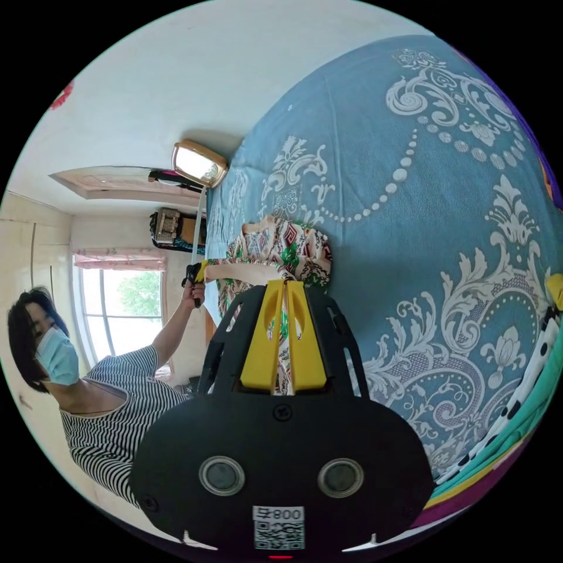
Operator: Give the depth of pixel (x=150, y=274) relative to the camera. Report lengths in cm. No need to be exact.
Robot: 346 centimeters
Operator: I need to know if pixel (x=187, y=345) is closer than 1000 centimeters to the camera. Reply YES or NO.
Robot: YES
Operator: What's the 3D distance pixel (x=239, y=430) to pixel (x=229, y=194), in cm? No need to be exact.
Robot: 120 centimeters
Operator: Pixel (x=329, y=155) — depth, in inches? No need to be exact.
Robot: 12 inches
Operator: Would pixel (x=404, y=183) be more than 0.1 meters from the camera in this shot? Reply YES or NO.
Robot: YES
